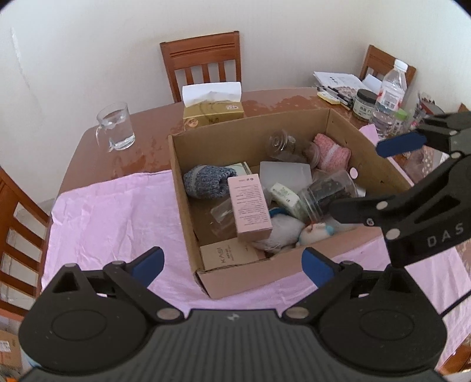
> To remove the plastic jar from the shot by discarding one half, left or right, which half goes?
right
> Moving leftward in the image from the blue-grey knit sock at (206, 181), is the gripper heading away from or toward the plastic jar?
away from
